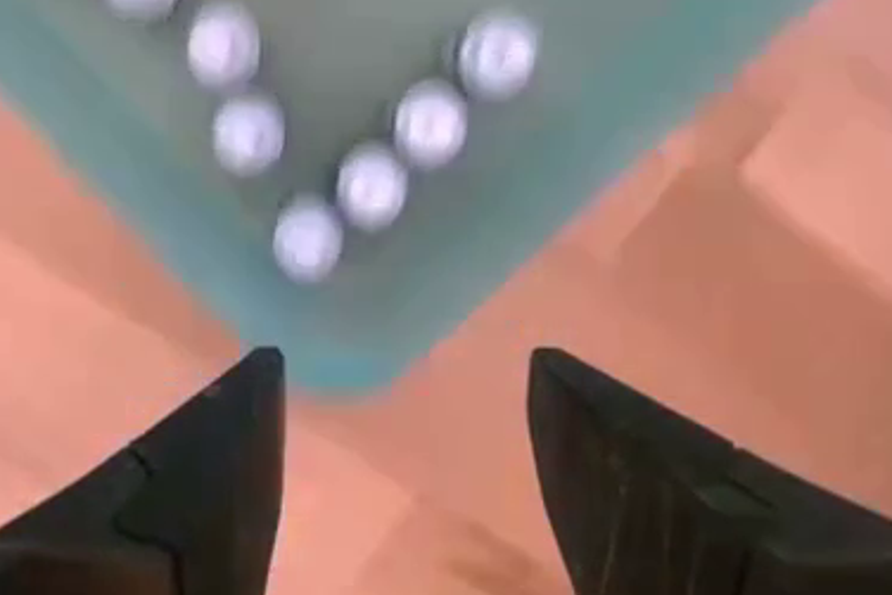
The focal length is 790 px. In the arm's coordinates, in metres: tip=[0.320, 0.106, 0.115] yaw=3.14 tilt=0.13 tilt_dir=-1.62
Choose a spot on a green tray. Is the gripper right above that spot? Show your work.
Green tray: at (354, 349)
Where the gripper would land: (391, 222)
Offset right in the picture ≈ -0.011 m
Offset up in the picture ≈ -0.039 m
Picture right, in the arm's axes = (cos(yaw), sin(yaw)) = (cos(3.14), sin(3.14)) = (-1.000, 0.002)
Picture up, in the arm's axes = (-sin(yaw), cos(yaw)) = (-0.002, -1.000)
Move = offset right × picture right + offset up × picture up = -0.011 × (-1.000, 0.002) + (-0.039) × (-0.002, -1.000) = (0.011, 0.039) m
New position = tip + move = (0.320, 0.106) + (0.011, 0.039) = (0.331, 0.145) m
Distance to move = √(0.011² + 0.039²) = 0.041 m
Lined up (within 0.02 m)? 0.041 ≥ 0.02, so no
